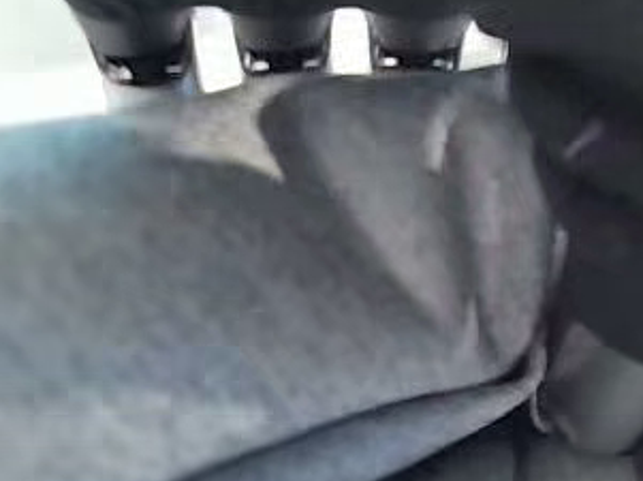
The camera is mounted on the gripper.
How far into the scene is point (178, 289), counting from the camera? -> ~87 millimetres
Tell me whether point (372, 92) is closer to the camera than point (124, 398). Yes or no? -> no
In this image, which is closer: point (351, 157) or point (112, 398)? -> point (112, 398)
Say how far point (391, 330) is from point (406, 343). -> ~3 millimetres
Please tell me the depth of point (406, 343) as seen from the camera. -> ~88 millimetres
